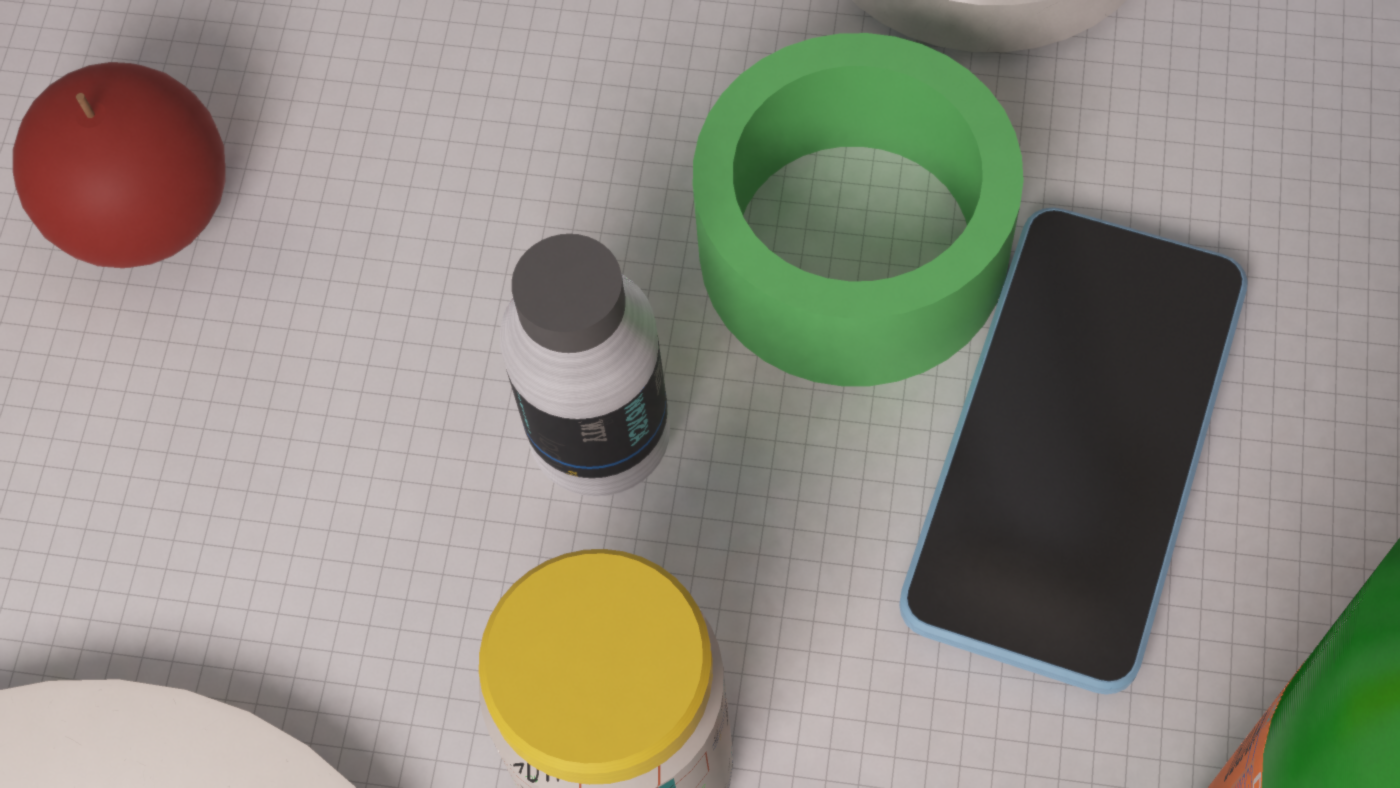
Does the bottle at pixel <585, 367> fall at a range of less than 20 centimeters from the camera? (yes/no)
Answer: no
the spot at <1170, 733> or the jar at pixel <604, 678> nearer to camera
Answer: jar at pixel <604, 678>
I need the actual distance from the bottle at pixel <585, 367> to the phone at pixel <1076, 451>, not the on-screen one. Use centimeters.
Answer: 16.1
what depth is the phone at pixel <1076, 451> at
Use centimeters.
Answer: 62.2
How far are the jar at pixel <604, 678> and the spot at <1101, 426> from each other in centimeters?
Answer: 20.4
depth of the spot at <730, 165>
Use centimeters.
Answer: 62.3
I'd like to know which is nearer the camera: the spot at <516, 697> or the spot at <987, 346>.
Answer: spot at <516, 697>
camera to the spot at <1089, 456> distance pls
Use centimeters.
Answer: 62.1
